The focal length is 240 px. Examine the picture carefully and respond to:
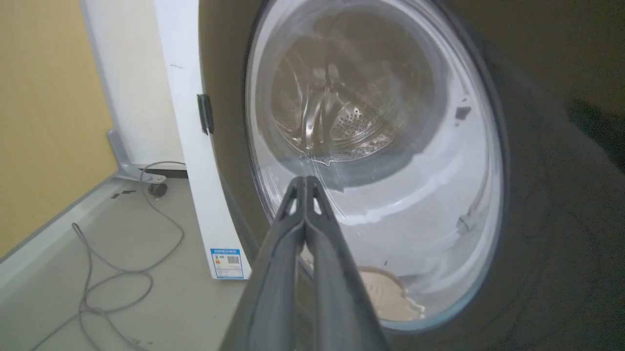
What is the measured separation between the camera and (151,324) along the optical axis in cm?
54.1

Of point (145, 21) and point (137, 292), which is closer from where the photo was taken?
point (137, 292)

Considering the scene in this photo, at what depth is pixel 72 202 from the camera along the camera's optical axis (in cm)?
77.8

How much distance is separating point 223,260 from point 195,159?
27.6 centimetres

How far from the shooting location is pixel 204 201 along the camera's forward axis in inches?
19.38

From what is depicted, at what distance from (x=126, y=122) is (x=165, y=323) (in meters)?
0.79

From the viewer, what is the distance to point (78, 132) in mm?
782

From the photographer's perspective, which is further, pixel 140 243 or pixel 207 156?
pixel 140 243

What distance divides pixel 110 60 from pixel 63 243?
2.110ft

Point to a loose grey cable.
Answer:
[180, 232]

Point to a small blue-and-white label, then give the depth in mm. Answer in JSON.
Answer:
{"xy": [227, 263], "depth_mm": 585}

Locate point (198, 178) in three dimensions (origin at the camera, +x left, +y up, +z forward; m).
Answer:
(0.215, -0.019, 0.463)

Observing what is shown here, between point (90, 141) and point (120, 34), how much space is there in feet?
1.28

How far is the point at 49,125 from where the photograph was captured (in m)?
0.68

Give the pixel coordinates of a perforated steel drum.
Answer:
(342, 112)

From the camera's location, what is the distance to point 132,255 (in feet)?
2.32

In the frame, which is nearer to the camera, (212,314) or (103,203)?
(212,314)

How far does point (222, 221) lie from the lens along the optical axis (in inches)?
20.44

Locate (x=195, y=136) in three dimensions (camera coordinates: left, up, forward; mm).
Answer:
(200, 56, 419)

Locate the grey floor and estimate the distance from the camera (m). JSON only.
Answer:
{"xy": [196, 312], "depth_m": 0.572}

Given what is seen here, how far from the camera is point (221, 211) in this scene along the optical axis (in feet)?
1.66
